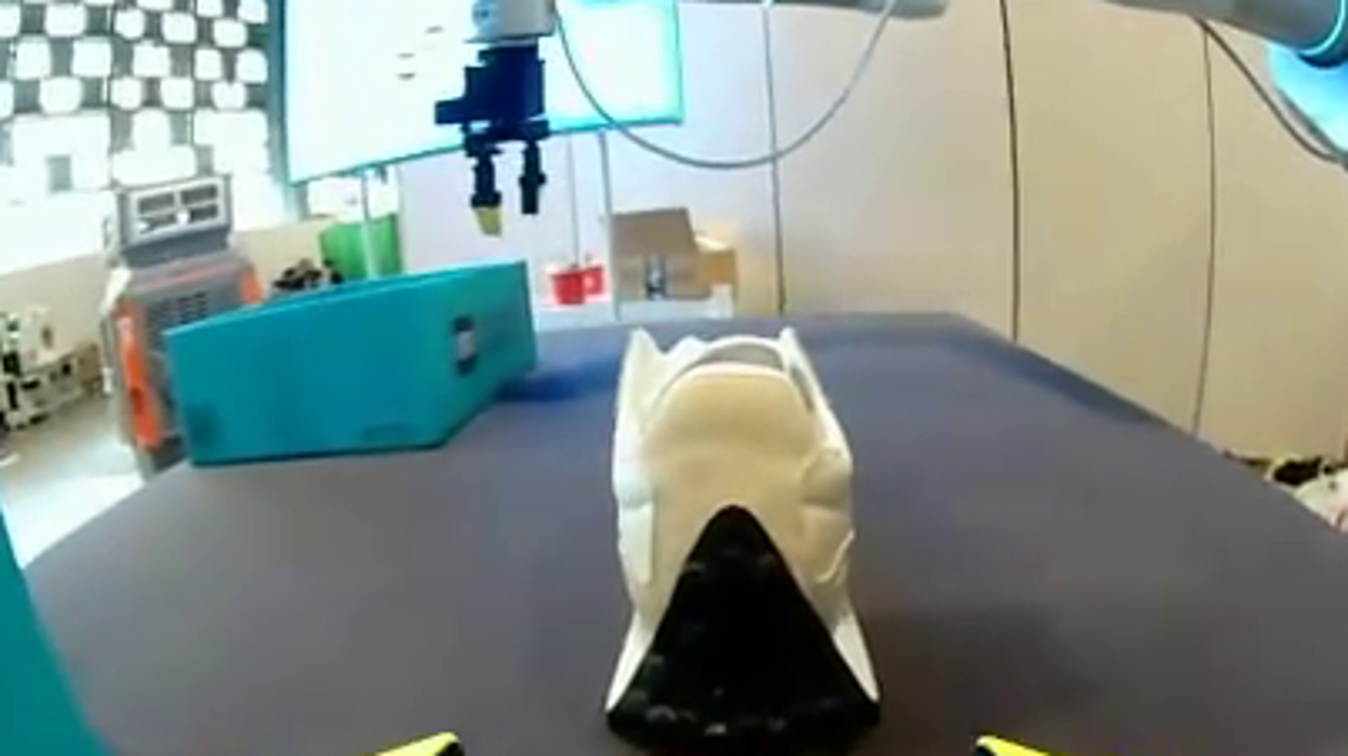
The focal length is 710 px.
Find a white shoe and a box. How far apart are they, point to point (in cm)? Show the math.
White shoe: pixel (734, 466), depth ≈ 19.8 cm
Box: pixel (369, 366), depth ≈ 54.5 cm
Difference across the image ≈ 31.7 cm
Depth difference = 54.5 − 19.8 = 34.7 cm
Total distance = √(difference across the image² + depth difference²) = √(31.7² + 34.7²) = 47.0 cm
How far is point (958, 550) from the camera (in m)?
0.352
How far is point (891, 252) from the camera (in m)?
2.245
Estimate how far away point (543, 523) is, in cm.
41.1
